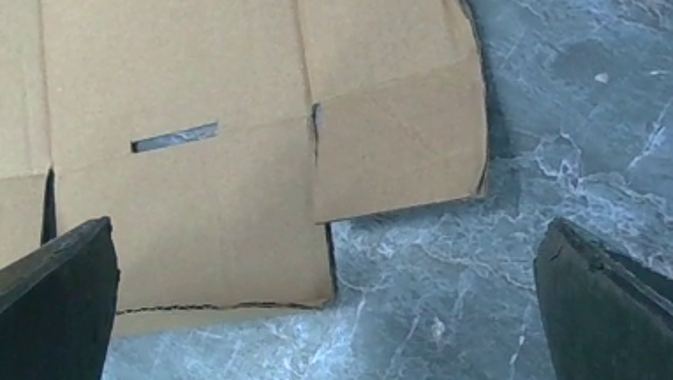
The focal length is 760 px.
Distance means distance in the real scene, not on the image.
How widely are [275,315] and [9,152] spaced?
0.110 metres

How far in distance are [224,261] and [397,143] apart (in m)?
0.061

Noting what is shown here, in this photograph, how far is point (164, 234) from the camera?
8.87 inches

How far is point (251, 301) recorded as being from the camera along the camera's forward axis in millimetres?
213

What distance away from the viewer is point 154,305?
22.4cm

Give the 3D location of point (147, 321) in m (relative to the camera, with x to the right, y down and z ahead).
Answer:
(-0.055, 0.038, 0.223)

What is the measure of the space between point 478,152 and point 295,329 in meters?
0.069

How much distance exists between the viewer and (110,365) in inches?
8.94

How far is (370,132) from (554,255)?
75 mm

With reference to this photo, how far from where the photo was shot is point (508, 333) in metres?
0.187

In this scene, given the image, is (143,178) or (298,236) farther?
(143,178)

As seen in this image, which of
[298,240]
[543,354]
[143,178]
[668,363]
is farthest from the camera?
[143,178]

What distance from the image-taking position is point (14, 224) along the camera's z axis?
0.797 ft

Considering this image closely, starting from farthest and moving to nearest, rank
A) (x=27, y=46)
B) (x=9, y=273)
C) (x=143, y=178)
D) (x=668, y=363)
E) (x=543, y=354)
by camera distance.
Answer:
(x=27, y=46) > (x=143, y=178) > (x=543, y=354) > (x=9, y=273) > (x=668, y=363)

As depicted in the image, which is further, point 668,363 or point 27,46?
point 27,46

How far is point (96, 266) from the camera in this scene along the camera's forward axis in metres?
0.136

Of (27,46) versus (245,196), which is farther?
(27,46)

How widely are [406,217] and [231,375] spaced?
0.215ft

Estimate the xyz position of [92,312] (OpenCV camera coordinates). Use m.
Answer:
(-0.043, 0.021, 0.134)

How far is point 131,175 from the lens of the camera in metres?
0.232

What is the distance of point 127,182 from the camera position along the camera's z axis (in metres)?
0.232

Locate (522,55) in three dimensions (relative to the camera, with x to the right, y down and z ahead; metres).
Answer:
(0.047, -0.035, 0.193)
